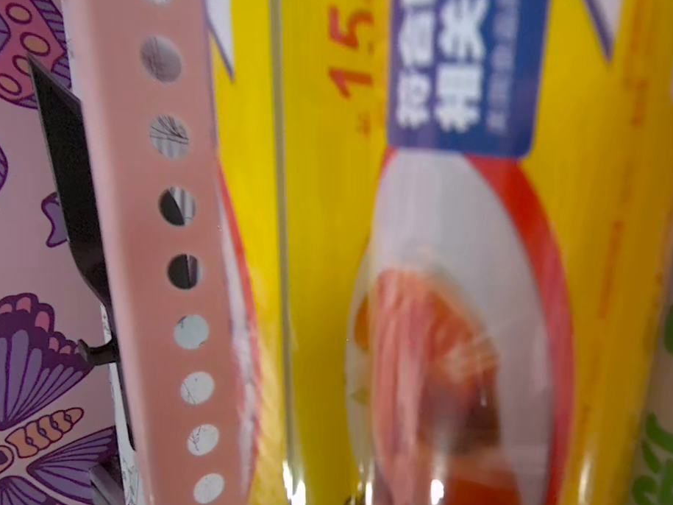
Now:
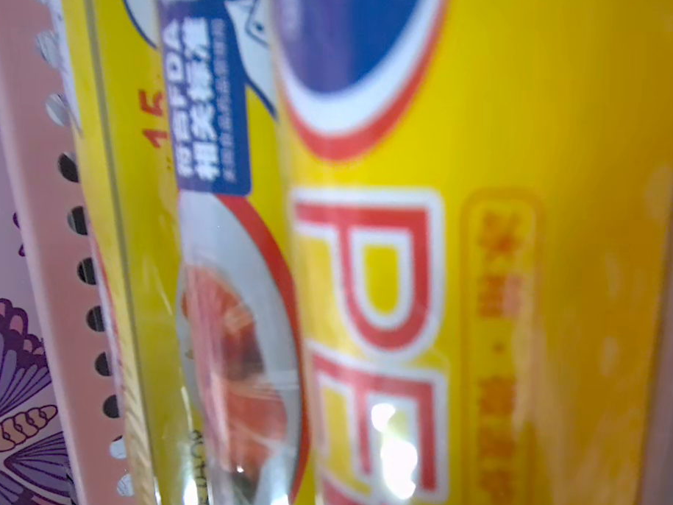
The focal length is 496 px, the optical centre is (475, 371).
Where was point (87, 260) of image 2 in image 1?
[182, 258]
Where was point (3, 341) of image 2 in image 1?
[28, 340]
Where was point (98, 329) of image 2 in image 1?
[187, 343]
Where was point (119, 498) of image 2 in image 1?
out of view
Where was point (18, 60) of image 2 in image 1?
out of view
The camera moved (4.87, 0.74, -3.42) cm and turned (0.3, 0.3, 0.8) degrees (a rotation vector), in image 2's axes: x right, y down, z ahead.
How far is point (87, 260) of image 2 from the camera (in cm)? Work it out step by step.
Match in image 1: (182, 258)
Lens distortion: small, but non-square pixels can throw off triangulation
Depth by eye: about 15.9 cm
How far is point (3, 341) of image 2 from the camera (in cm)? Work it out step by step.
Match in image 1: (28, 340)
Lens distortion: small
Without the rotation = (28, 340) rotated by (-0.3, -0.3, -0.8) degrees = (23, 349)
Disparity in x = 23 - 3 = 20 px
Pixels from centre = 23 - 475 = -452 px
Depth = (focal length * move right - pixels from centre * move ahead) / disparity = (496 * 4.87 - (-452) * (-3.42)) / 20 = (2415.52 - 1545.84) / 20 = 869.68 / 20 = 43.5 cm
